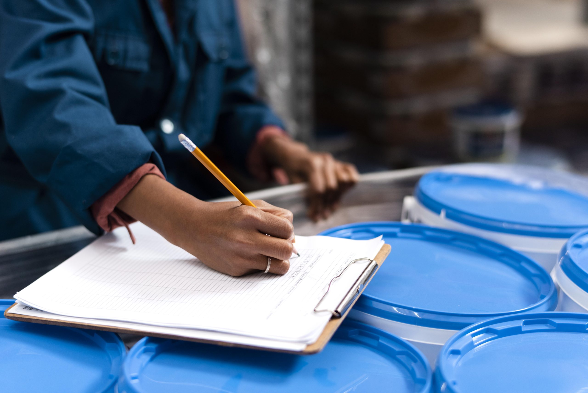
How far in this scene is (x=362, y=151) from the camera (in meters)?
2.62

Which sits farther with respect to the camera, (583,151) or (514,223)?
(583,151)

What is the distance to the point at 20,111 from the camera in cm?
75

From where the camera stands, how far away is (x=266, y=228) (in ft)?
1.98

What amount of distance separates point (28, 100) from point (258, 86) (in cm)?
126

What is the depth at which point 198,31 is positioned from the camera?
3.56 feet

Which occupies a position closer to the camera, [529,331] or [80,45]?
[529,331]

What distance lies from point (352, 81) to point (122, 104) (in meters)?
1.78

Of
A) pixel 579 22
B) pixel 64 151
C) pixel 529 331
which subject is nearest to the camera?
pixel 529 331

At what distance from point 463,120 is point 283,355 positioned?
178 cm

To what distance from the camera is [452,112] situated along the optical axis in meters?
2.24

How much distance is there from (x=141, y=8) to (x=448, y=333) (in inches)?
31.6

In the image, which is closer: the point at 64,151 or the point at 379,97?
the point at 64,151

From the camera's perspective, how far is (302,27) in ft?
6.80

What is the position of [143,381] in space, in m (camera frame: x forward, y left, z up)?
(0.47, 0.14, -0.17)

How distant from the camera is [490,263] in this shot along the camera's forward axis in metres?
0.69

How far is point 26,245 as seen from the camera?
84 cm

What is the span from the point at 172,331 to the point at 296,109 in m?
1.78

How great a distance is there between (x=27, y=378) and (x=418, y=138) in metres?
2.36

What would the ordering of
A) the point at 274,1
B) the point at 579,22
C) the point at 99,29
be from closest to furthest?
the point at 99,29
the point at 274,1
the point at 579,22

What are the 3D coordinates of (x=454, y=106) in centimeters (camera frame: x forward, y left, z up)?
(261, -82, 46)

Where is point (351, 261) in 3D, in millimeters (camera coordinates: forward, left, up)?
(604, -69, -77)

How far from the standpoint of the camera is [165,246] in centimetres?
72
